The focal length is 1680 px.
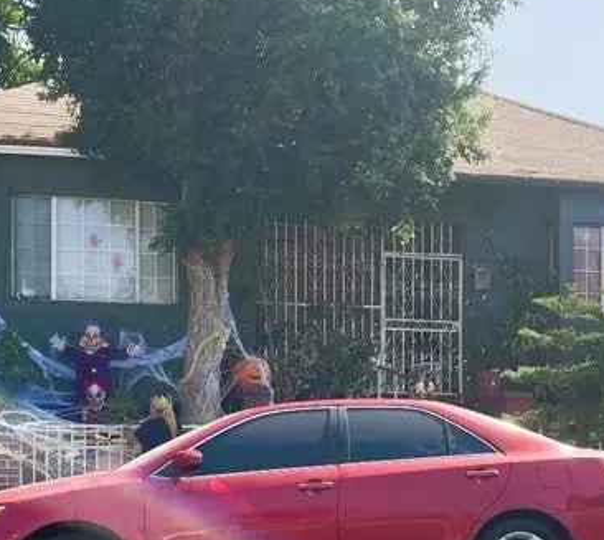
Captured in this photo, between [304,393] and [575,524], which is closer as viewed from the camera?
[575,524]

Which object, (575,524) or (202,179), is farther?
(202,179)

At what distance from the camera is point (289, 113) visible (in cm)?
1549

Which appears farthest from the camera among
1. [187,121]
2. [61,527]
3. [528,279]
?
[528,279]

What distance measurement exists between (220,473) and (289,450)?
48cm

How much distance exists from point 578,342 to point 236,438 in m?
5.41

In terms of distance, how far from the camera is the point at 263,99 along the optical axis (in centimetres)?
1547

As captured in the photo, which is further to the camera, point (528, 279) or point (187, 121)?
point (528, 279)

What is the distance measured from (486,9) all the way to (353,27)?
6.42 feet

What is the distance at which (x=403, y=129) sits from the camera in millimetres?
15788

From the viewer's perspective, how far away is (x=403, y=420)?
10.6m

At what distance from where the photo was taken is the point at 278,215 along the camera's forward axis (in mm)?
16793

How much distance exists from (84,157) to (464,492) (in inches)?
320

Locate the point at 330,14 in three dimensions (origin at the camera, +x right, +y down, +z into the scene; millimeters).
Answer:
(261, -2316, 15174)

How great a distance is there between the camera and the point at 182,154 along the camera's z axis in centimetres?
1570

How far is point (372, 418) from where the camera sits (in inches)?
417

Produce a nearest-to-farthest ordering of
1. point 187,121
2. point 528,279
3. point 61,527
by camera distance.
point 61,527 → point 187,121 → point 528,279

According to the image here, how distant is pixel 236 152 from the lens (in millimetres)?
15716

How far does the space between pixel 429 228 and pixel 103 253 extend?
156 inches

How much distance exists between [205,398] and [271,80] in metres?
3.56

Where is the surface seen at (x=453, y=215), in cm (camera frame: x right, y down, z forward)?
(176, -64, 1958)

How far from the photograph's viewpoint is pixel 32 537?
31.7ft

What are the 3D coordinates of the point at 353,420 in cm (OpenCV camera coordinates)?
(33, 94, 1055)
